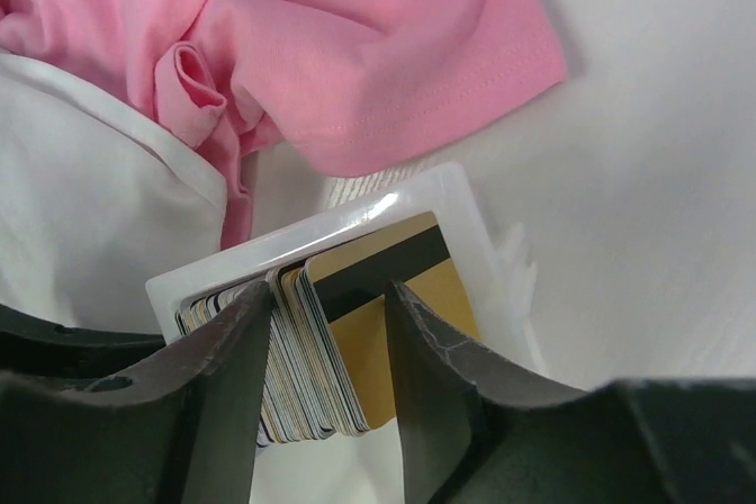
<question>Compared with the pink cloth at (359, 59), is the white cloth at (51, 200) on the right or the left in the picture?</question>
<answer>left</answer>
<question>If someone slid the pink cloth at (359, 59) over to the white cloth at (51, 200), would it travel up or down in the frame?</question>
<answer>down</answer>
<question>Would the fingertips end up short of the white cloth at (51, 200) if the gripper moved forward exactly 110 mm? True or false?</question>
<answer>false</answer>
